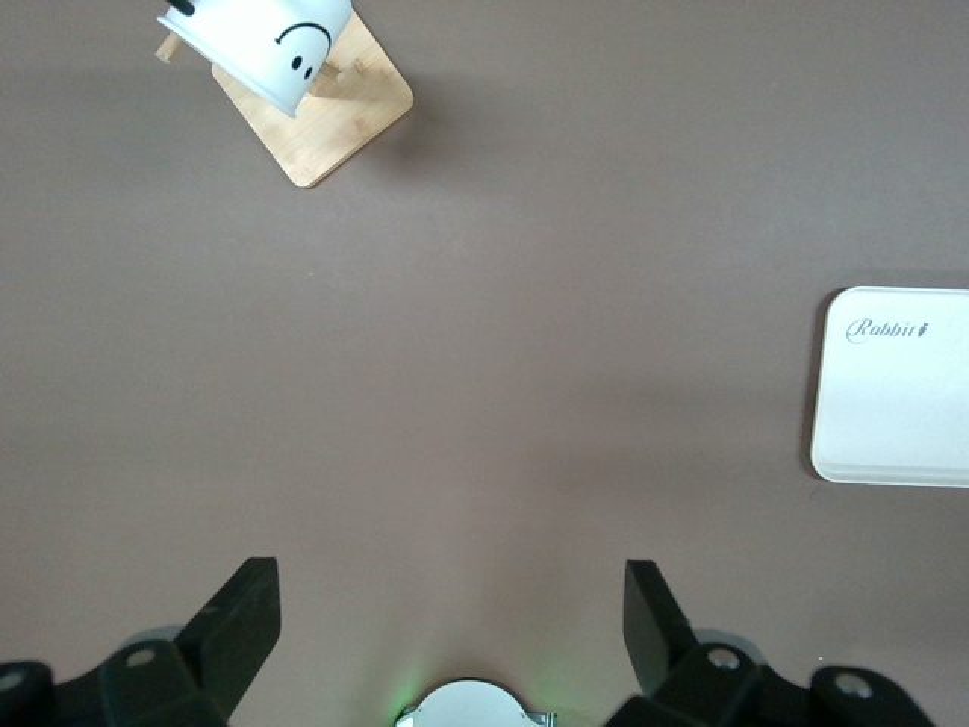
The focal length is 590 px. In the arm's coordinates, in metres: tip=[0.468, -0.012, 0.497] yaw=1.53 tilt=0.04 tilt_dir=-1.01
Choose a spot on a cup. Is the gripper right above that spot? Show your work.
Cup: at (270, 44)
Where the gripper would land: (496, 375)
Gap right in the picture ~ -0.131 m
Gap up in the picture ~ 0.246 m
Picture right, in the arm's axes = (cos(yaw), sin(yaw)) = (cos(1.53), sin(1.53)) = (0.041, 0.999)
Picture up, in the arm's axes = (-sin(yaw), cos(yaw)) = (-0.999, 0.041)
Move = gap right * picture right + gap up * picture up = -0.131 * (0.041, 0.999) + 0.246 * (-0.999, 0.041) = (-0.251, -0.121) m
New position = tip + move = (0.468, -0.012) + (-0.251, -0.121) = (0.217, -0.133) m
Length of the move = sqrt((-0.251)**2 + (-0.121)**2) = 0.279 m
Lined up (within 0.02 m)? 0.279 >= 0.02, so no
